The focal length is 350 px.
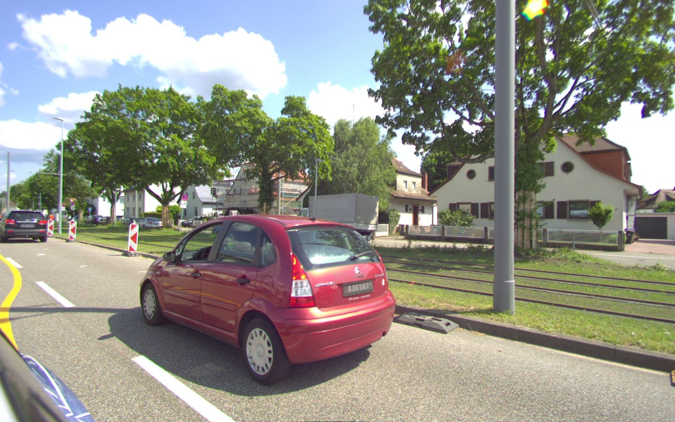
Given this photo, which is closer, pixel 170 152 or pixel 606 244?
pixel 606 244

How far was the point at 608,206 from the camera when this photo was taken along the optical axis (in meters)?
22.5

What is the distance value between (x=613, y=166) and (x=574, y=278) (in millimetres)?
20296

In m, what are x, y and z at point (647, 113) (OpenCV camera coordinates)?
(12.41, -3.69, 13.81)

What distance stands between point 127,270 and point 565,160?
2665 cm

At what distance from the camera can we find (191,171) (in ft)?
111

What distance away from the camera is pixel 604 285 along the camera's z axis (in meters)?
8.03

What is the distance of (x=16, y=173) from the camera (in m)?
49.8

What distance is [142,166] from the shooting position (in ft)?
113

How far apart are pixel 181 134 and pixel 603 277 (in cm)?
3591

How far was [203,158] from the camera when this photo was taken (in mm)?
34288

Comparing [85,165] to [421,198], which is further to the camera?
[85,165]

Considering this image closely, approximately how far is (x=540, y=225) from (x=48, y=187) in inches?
3235

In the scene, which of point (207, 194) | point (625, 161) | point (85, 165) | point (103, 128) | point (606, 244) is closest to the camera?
point (606, 244)

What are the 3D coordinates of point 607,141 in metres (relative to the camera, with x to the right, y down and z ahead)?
(19.45, -4.66, 24.81)

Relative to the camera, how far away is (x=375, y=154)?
2853 cm

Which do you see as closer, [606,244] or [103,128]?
[606,244]

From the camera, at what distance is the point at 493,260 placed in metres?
5.20

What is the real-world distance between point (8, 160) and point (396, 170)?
5414cm

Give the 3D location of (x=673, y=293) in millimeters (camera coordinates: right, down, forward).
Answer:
(6858, 1642, 7057)

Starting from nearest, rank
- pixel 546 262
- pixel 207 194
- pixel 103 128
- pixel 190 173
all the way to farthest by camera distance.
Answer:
pixel 546 262, pixel 103 128, pixel 190 173, pixel 207 194

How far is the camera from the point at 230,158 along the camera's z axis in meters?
24.9

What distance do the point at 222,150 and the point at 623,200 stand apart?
25.6m
